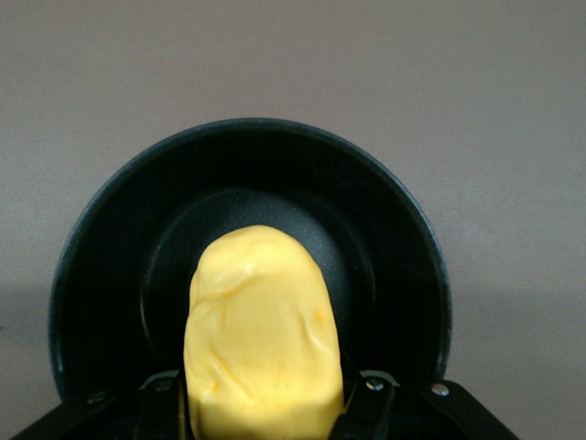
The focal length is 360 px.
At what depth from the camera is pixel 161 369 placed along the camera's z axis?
8.54 inches

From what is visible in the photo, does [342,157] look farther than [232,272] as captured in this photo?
Yes

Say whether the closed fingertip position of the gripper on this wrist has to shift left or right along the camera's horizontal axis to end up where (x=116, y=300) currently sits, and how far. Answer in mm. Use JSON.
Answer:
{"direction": "left", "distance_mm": 89}

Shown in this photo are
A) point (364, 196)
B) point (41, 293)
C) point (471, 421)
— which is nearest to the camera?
point (471, 421)

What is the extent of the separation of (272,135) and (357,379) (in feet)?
0.33

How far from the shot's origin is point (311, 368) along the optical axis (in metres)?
0.12

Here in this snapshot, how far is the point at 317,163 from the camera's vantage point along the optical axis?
0.591 ft

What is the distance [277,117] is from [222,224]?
8.2 cm

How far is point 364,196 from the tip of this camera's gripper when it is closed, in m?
0.09

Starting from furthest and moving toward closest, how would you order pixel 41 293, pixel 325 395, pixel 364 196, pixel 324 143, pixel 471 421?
pixel 41 293 → pixel 364 196 → pixel 324 143 → pixel 325 395 → pixel 471 421

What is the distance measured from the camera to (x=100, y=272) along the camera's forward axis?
17.8cm

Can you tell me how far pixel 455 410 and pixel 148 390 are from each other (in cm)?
9.2

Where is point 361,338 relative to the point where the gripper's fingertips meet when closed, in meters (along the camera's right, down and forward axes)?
(0.053, 0.016, 0.064)

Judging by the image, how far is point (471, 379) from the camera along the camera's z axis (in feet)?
0.78

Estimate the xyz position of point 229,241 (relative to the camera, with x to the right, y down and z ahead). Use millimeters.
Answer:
(-25, 8, 135)

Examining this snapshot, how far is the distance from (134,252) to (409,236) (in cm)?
15.5

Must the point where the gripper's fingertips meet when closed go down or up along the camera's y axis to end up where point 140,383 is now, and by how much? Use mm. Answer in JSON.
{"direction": "down", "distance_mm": 30}

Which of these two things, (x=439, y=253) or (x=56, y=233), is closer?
(x=439, y=253)

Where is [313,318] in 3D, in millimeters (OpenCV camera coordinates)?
(6, 34, 125)

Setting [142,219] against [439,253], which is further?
[142,219]

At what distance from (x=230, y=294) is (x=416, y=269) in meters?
0.10

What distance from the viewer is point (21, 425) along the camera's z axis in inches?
8.42

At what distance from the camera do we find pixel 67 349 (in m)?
0.15

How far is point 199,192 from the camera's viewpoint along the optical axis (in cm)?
22.2

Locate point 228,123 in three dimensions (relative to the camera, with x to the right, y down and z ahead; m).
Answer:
(-0.027, -0.040, 0.145)

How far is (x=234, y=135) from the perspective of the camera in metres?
0.15

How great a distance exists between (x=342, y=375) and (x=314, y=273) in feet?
0.13
